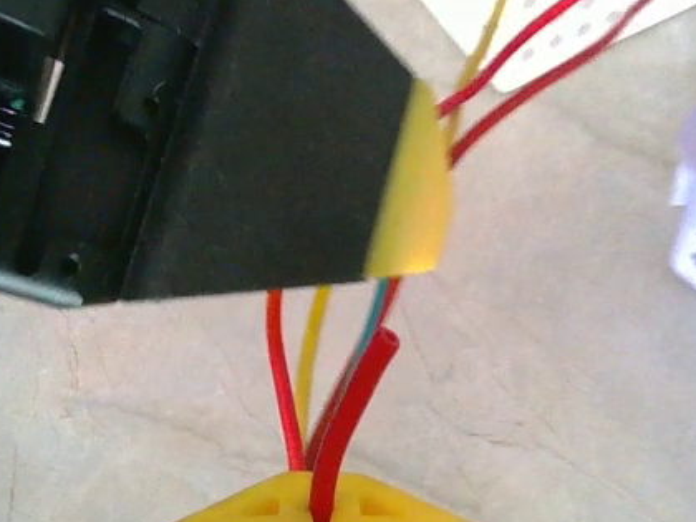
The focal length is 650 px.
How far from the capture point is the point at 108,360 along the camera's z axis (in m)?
0.310

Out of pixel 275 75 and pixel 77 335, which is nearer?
pixel 275 75

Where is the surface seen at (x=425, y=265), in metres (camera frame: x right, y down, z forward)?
(0.014, 0.001, 0.121)

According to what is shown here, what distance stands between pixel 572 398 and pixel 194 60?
0.212 meters

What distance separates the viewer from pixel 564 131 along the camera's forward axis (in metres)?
0.320

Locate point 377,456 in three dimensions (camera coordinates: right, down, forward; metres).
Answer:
(0.011, 0.077, 0.258)

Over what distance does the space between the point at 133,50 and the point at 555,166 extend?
10.11 inches

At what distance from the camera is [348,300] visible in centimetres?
29.8

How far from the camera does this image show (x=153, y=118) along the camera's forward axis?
9.0 cm

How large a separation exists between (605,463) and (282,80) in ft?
0.672

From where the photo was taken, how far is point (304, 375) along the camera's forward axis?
0.273 meters

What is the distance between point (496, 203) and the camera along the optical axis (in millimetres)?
308

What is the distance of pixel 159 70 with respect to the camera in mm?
89

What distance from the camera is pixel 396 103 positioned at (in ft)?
0.345

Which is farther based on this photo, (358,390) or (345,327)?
(345,327)

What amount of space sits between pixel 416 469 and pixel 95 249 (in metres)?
0.194

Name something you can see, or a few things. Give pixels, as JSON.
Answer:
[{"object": "red cable", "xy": [353, 396]}]

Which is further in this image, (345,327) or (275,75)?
(345,327)
